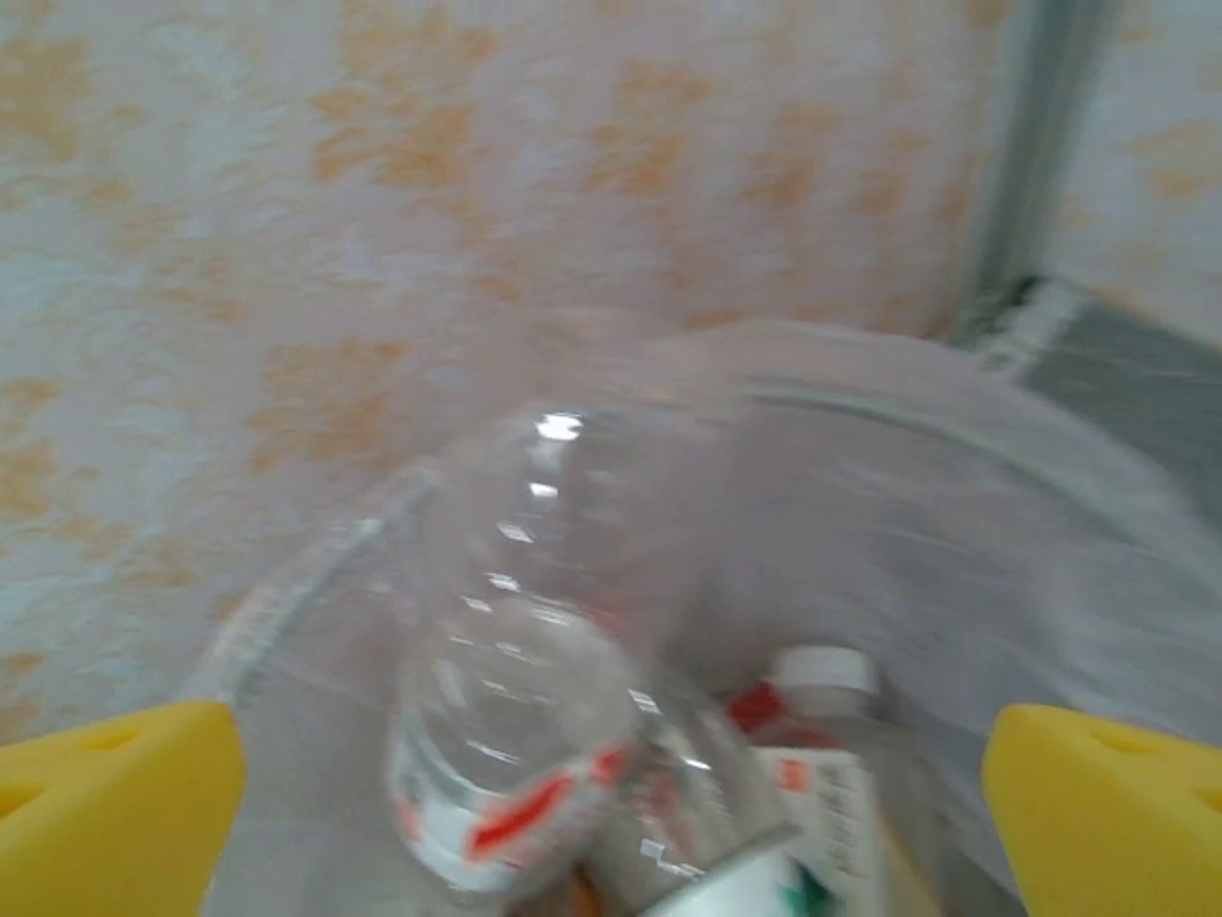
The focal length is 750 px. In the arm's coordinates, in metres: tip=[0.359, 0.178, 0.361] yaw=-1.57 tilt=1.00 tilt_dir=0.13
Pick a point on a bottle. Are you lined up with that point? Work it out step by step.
Bottle: at (816, 698)
Spot straight below the gripper: (728, 839)
Offset right in the picture ≈ 0.037 m
Offset up in the picture ≈ 0.061 m
Picture right, in the arm's axes = (cos(yaw), sin(yaw)) = (cos(-1.57), sin(-1.57)) = (0.001, -1.000)
Picture up, in the arm's axes = (-sin(yaw), cos(yaw)) = (1.000, 0.001)
Move = offset right × picture right + offset up × picture up = 0.037 × (0.001, -1.000) + 0.061 × (1.000, 0.001) = (0.061, -0.037) m
Target = tip + move = (0.359, 0.178) + (0.061, -0.037) = (0.420, 0.141) m
Length of the move = √(0.061² + (-0.037)²) = 0.071 m
Lined up (within 0.02 m)? 0.071 ≥ 0.02, so no
